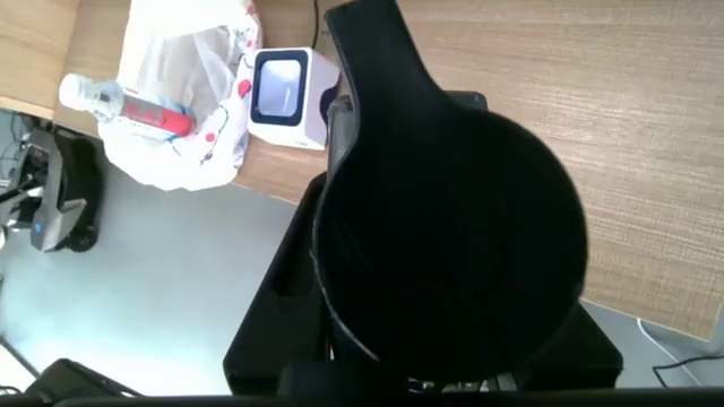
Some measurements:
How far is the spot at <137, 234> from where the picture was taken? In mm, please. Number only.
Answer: 1809
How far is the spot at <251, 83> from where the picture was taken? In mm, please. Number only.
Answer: 489
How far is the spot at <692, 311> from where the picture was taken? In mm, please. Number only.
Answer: 305
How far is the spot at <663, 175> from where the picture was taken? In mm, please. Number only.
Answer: 323
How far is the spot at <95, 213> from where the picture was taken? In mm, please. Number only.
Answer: 1969
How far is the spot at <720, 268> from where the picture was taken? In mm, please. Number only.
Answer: 301
